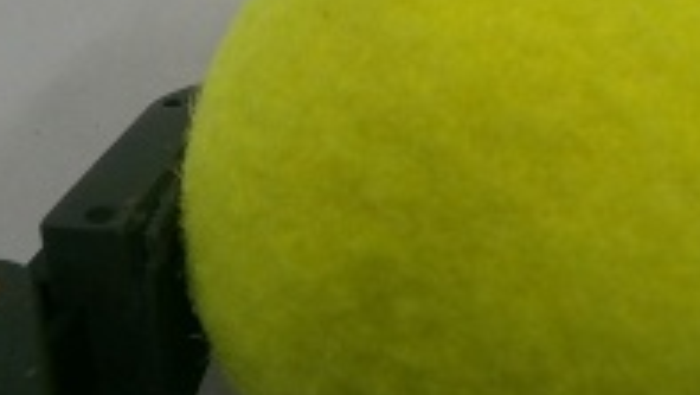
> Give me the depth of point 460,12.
50 mm
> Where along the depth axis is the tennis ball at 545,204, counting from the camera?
47 mm
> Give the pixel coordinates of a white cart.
not visible
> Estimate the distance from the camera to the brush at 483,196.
brush not visible
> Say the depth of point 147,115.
107 mm
